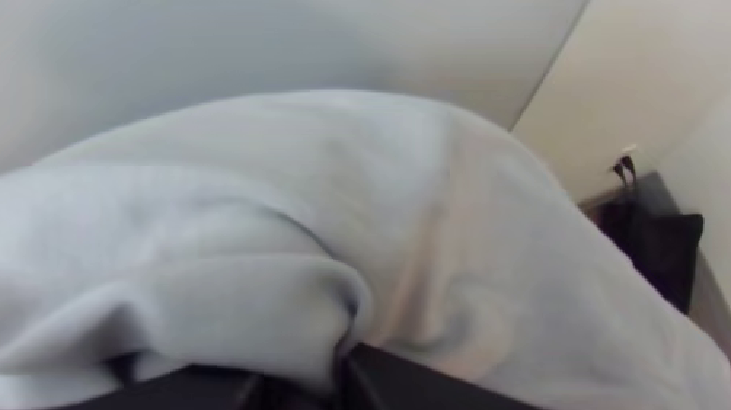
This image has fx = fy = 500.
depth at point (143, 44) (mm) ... 317
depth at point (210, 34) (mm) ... 340
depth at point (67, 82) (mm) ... 308
